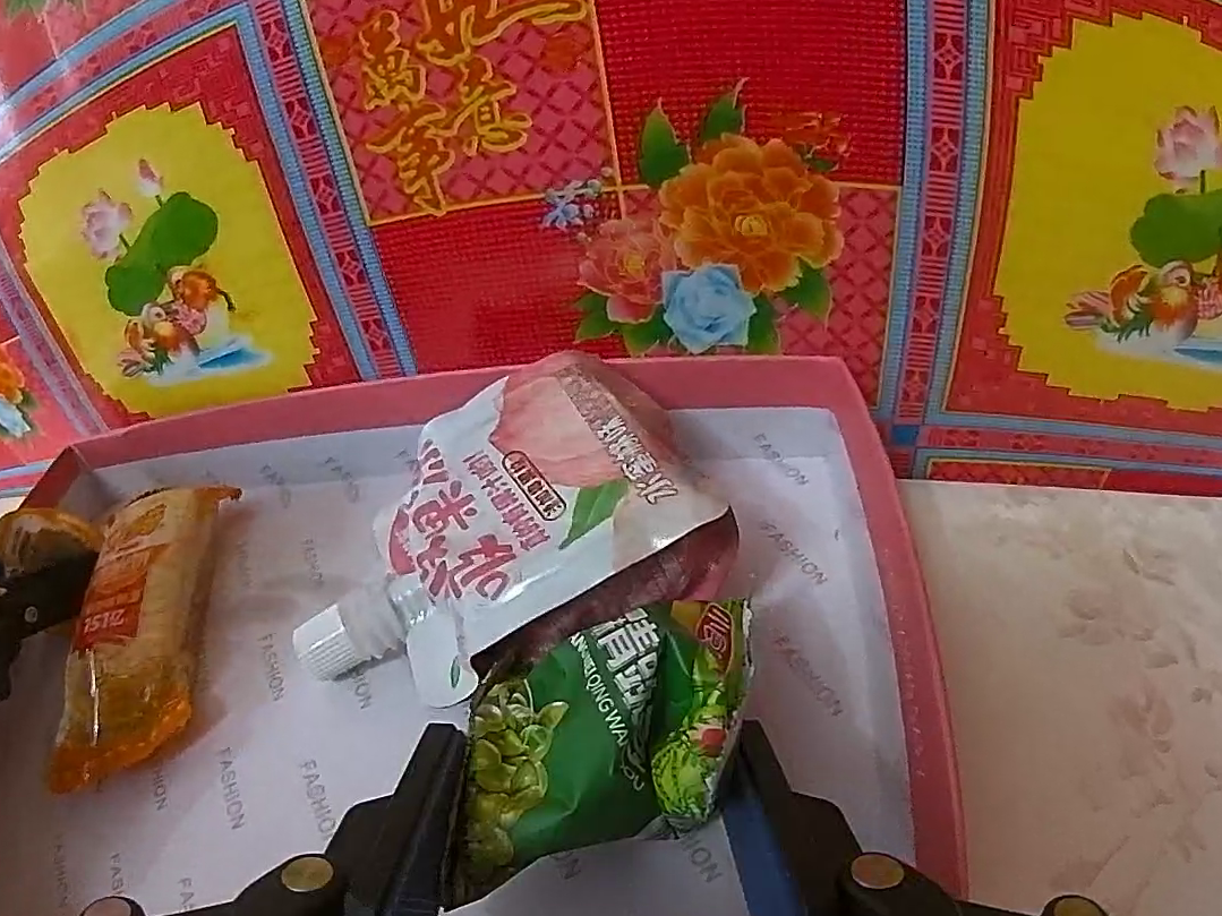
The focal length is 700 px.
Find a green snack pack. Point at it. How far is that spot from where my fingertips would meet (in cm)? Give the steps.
Where the fingertips would meet: at (607, 752), depth: about 12.9 cm
Green snack pack: at (614, 733), depth: about 10.0 cm
Forward = object depth - fingertip depth = 10.0 - 12.9 = -2.9 cm
Right of the fingertips: about 0.1 cm
Down from the fingertips: about -1.1 cm
Straight-line distance = sqrt(forward^2 + right^2 + down^2) = sqrt((-2.9)^2 + 0.1^2 + (-1.1)^2) = 3.1 cm
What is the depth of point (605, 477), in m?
0.136
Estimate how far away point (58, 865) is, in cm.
13.0
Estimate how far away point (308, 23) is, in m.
0.112
